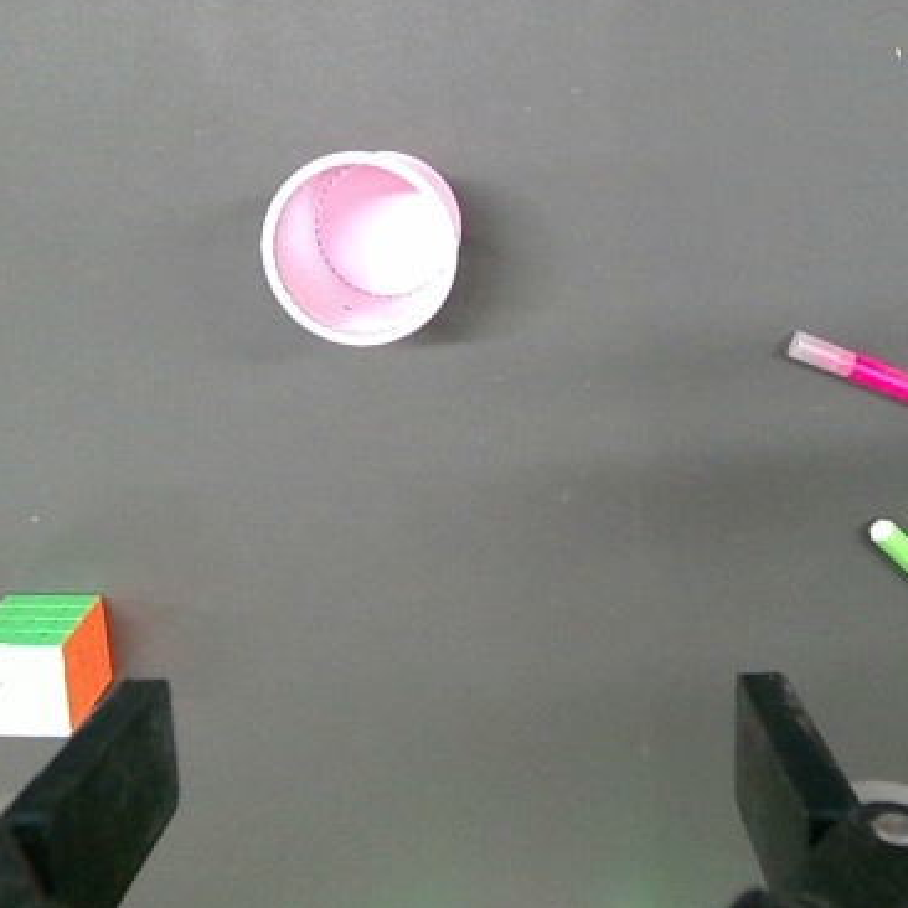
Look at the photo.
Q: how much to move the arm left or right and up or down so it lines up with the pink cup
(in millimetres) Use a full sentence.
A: The sideways and vertical offset from the gripper's axis to the pink cup is 73mm to the left and 111mm up.
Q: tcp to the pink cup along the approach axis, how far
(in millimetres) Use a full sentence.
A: The along-axis distance from the fingertips to the pink cup works out to 368mm.
